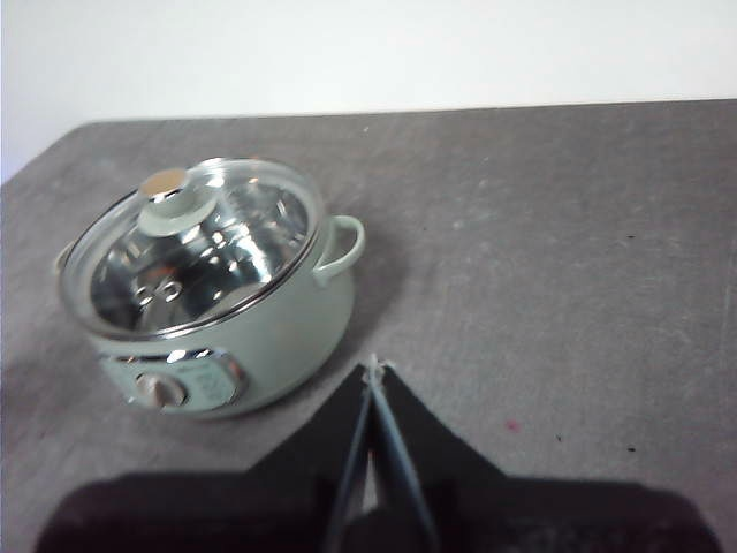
Prompt: How do I reposition the tool tip sideways and up or down so it's aimed at the round knob @ 162,391? A rough figure will do.
Response: left 0.16 metres, down 0.16 metres

Prompt: how much to nudge the hand left or right for the lid
A rough figure will do.
Response: left 0.19 metres

Prompt: So is the pot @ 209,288 closer to the fingertips, or the handle @ 324,271?
Response: the handle

